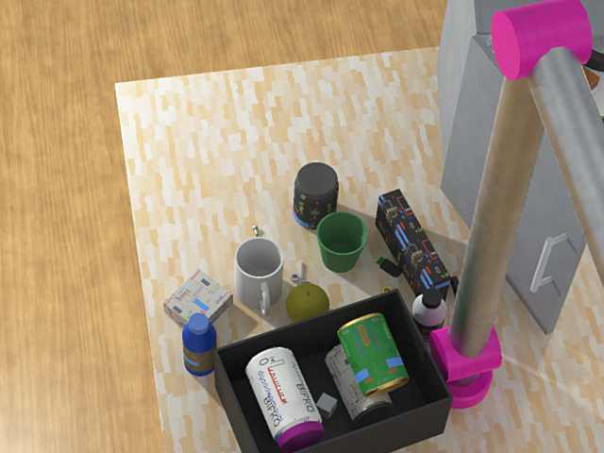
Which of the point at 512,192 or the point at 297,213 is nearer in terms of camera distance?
the point at 512,192

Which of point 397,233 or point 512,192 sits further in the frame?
point 397,233

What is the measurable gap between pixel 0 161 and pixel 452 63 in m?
1.44

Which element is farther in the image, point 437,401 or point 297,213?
point 297,213

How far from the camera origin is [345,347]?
6.892 ft

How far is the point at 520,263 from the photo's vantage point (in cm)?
225.1

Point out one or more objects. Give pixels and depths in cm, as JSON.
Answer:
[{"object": "jar", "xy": [314, 193], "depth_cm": 228.4}]

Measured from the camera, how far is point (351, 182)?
2.42m

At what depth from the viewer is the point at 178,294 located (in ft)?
7.41

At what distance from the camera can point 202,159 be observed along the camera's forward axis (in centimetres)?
244.0

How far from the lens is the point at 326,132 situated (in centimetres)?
248.2

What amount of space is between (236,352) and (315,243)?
303 millimetres

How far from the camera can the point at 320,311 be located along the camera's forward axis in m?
2.23

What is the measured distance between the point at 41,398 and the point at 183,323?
3.044 ft

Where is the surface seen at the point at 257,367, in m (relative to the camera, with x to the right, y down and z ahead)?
(-0.066, 0.208, 2.085)

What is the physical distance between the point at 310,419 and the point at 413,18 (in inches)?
73.99

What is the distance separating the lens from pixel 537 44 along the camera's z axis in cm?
153.2

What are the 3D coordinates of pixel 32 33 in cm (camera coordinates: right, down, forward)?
(-69.1, -49.5, 363.4)
